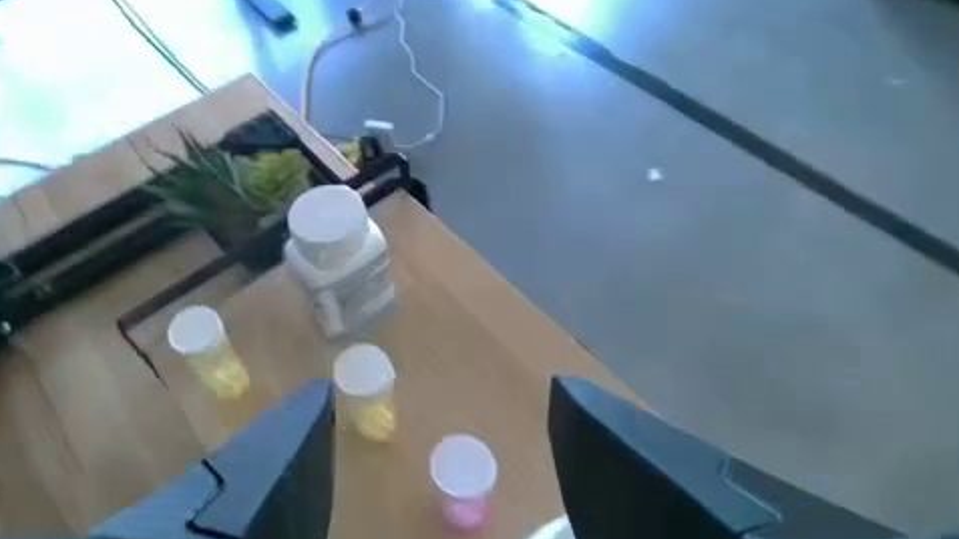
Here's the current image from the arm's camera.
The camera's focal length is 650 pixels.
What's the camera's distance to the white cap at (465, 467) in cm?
approx. 27 cm
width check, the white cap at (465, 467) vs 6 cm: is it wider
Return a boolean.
false
